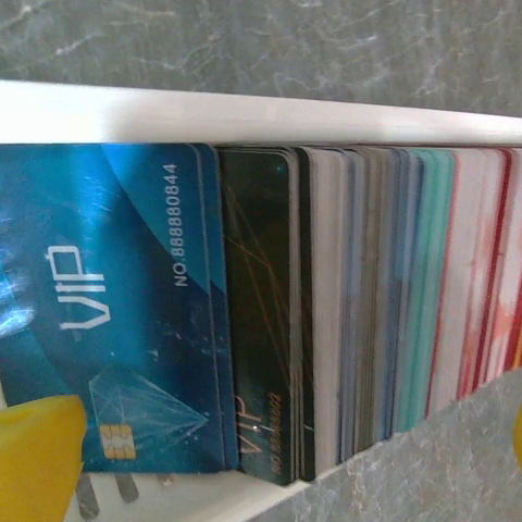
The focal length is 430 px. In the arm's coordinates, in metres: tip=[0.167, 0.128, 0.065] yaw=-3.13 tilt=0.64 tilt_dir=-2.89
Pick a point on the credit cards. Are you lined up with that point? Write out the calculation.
Credit cards: pixel (383, 305)
Where the gripper would land if lowered straight down: (281, 398)
Error right in the picture ≈ 0.029 m
Error up in the picture ≈ 0.018 m
Picture right, in the arm's axes = (cos(yaw), sin(yaw)) = (cos(-3.13), sin(-3.13)) = (-1.000, -0.012)
Picture up, in the arm's axes = (-sin(yaw), cos(yaw)) = (0.012, -1.000)
Move = error right × picture right + error up × picture up = 0.029 × (-1.000, -0.012) + 0.018 × (0.012, -1.000) = (-0.029, -0.018) m
Target = tip + move = (0.167, 0.128) + (-0.029, -0.018) = (0.138, 0.110) m
Distance to move = √((-0.029)² + (-0.018)²) = 0.034 m
Lined up (within 0.02 m)? 0.034 ≥ 0.02, so no
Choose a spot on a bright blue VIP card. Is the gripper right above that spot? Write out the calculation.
Bright blue VIP card: pixel (89, 305)
Where the gripper would land if lowered straight down: (281, 398)
Error right in the picture ≈ -0.033 m
Error up in the picture ≈ 0.023 m
Picture right, in the arm's axes = (cos(yaw), sin(yaw)) = (cos(-3.13), sin(-3.13)) = (-1.000, -0.012)
Picture up, in the arm's axes = (-sin(yaw), cos(yaw)) = (0.012, -1.000)
Move = error right × picture right + error up × picture up = -0.033 × (-1.000, -0.012) + 0.023 × (0.012, -1.000) = (0.033, -0.023) m
Target = tip + move = (0.167, 0.128) + (0.033, -0.023) = (0.200, 0.105) m
Distance to move = √(0.033² + (-0.023)²) = 0.040 m
Lined up (within 0.02 m)? 0.040 ≥ 0.02, so no
